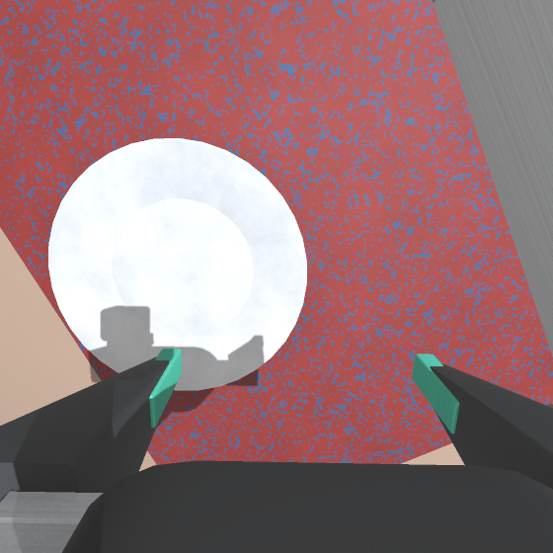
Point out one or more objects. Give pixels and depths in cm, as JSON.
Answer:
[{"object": "plate", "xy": [178, 261], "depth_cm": 33.6}]

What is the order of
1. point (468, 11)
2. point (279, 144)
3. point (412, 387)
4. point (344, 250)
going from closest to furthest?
point (279, 144), point (344, 250), point (412, 387), point (468, 11)

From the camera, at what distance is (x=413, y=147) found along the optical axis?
317 mm

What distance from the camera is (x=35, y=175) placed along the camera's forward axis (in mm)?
323

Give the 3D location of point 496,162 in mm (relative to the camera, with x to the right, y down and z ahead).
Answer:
(426, -221, 703)

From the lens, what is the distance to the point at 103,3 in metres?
0.292

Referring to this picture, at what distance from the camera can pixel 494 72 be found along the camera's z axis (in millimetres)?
585

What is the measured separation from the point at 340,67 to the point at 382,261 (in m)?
0.171

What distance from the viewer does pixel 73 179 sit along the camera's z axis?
12.73 inches

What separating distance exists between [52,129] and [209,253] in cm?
17.1

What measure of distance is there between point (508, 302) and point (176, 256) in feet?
1.049

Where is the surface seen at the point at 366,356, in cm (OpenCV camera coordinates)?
(9.1, 8.1, 36.3)

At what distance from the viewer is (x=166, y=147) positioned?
30.0 cm

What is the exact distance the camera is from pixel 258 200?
31.3 cm

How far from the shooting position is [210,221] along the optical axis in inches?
12.91

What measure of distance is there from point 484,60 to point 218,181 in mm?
551

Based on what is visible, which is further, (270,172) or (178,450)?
(178,450)

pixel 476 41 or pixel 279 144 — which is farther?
pixel 476 41
